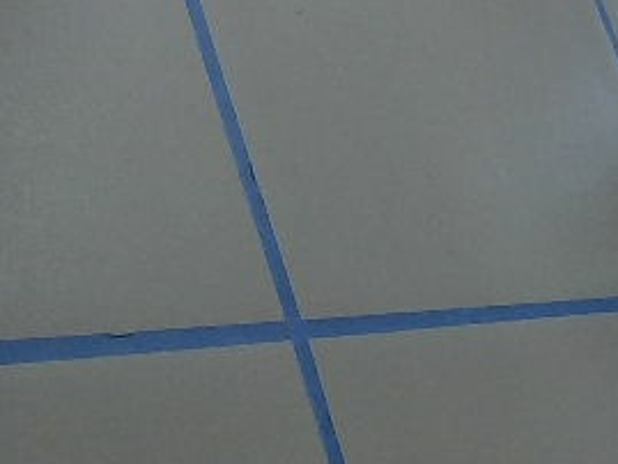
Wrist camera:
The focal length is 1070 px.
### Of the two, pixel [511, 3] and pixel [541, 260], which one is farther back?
Pixel [511, 3]

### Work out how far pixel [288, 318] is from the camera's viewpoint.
501 millimetres

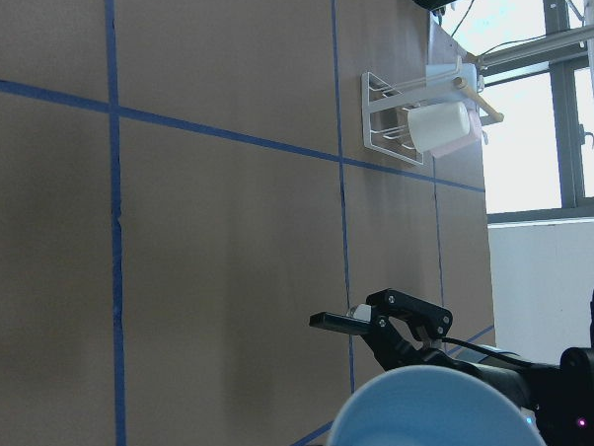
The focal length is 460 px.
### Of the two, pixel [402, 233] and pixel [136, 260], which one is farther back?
Pixel [402, 233]

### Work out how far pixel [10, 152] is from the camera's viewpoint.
352 millimetres

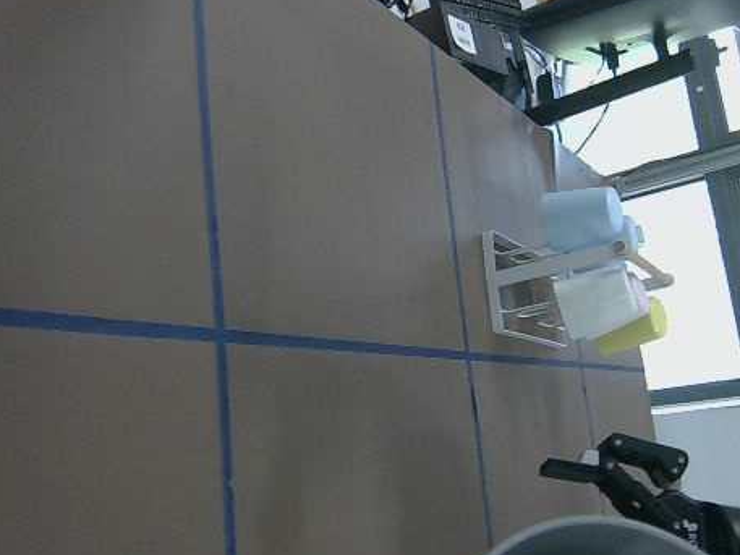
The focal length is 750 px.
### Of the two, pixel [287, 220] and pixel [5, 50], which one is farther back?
Pixel [287, 220]

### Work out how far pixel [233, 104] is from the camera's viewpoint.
604 millimetres

